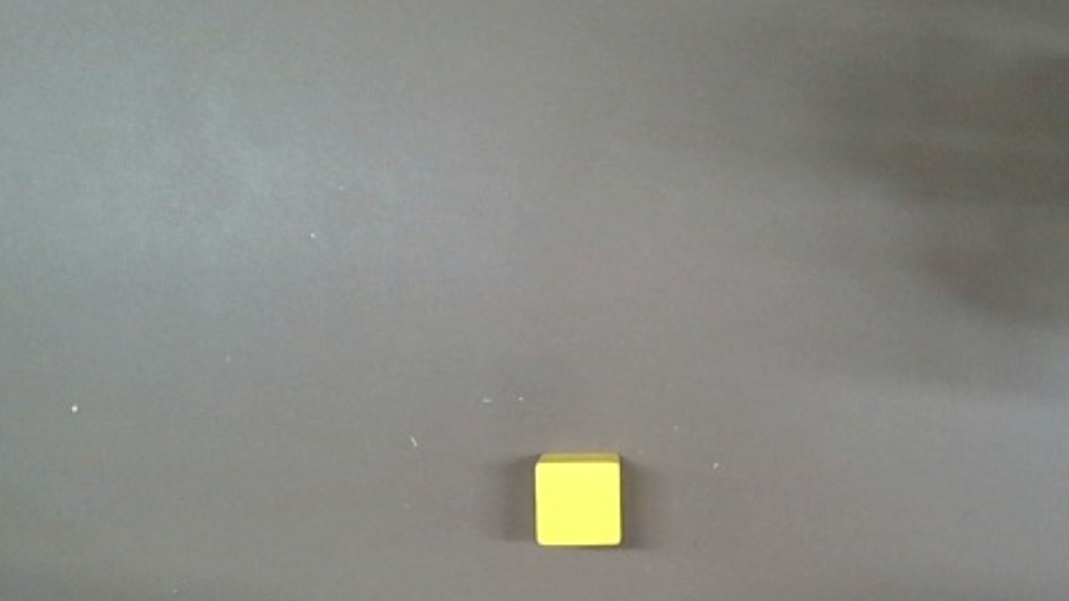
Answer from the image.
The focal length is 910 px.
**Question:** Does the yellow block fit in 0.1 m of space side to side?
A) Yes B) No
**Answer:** A)

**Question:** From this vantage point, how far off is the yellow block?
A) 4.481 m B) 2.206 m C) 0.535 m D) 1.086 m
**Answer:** C)

